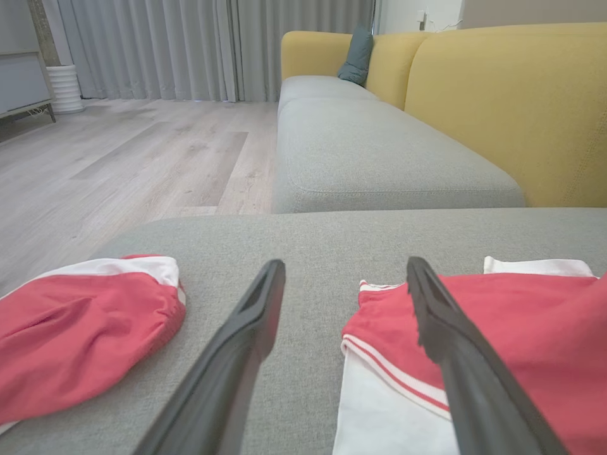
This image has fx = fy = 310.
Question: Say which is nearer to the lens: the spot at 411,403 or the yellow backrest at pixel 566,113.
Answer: The spot at 411,403.

